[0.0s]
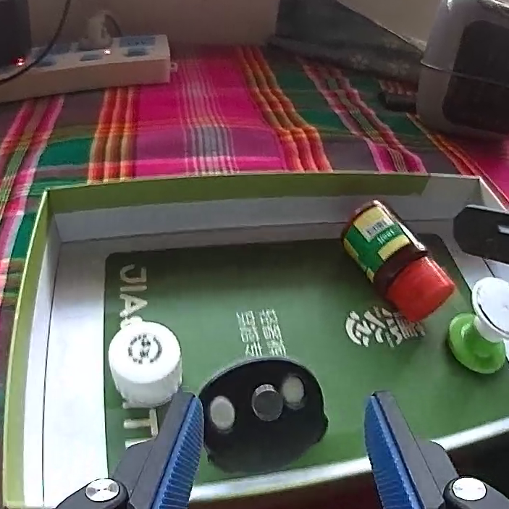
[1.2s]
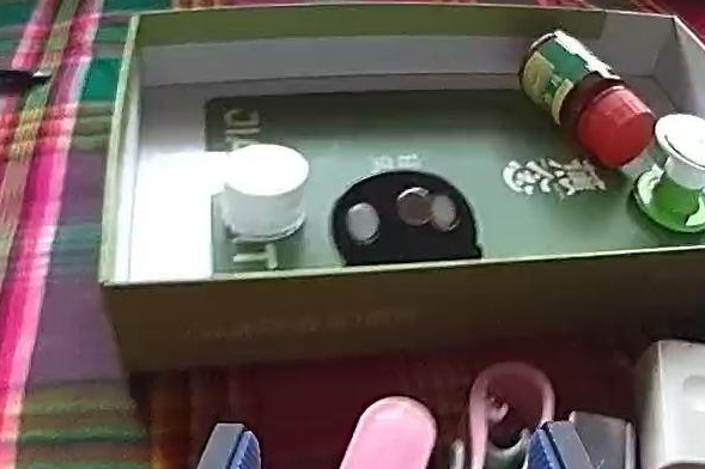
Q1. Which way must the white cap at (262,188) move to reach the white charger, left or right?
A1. Right.

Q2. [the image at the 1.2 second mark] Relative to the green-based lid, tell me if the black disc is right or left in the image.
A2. Left.

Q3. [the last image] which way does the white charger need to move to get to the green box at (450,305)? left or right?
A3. Left.

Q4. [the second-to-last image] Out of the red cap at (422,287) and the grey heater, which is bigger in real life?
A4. The grey heater.

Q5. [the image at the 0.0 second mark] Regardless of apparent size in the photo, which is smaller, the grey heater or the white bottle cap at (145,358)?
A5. The white bottle cap.

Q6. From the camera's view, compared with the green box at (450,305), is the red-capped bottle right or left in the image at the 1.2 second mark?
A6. Right.

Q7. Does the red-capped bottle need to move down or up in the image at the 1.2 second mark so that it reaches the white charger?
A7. Down.

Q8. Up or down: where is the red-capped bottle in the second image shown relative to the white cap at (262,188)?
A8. Up.

